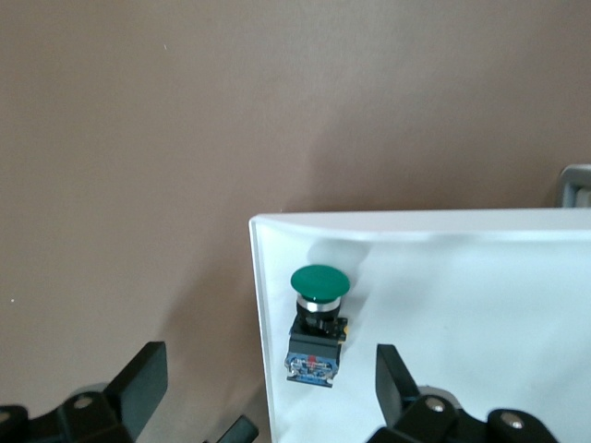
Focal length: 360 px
> What depth does the camera see point (191, 238) at? Tell me briefly.
0.337 m.
> Determine whether the green-capped button located at (316, 325) is positioned at a distance of less than 0.41 m from the camera. True or false?
True
> Tell me the distance between the camera and point (368, 420). Tell me briefly.
Approximately 0.316 m.
